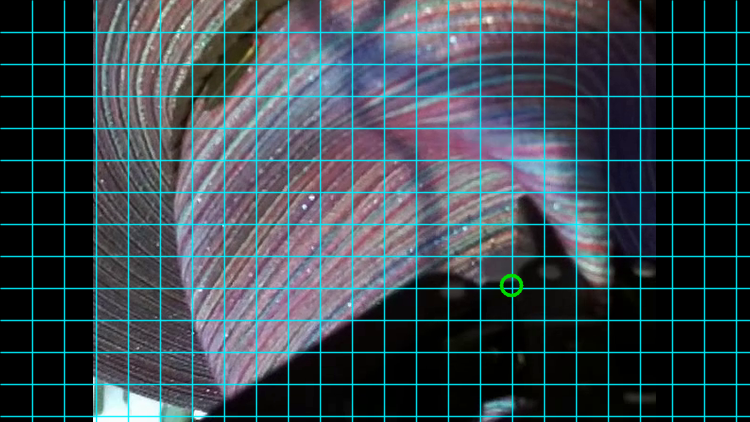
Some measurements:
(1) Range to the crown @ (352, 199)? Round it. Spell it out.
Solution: fifteen centimetres
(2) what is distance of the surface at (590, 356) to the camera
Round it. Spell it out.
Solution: ten centimetres
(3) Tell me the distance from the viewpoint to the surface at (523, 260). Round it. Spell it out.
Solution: fourteen centimetres
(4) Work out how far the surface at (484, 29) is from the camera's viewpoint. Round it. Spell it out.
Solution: fourteen centimetres
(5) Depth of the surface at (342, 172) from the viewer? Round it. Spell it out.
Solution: fifteen centimetres
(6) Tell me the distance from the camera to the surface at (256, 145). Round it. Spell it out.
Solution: sixteen centimetres
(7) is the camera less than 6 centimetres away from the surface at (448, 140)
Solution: no
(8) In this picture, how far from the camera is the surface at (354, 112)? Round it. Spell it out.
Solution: fifteen centimetres
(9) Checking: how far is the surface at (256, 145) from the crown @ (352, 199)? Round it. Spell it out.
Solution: three centimetres
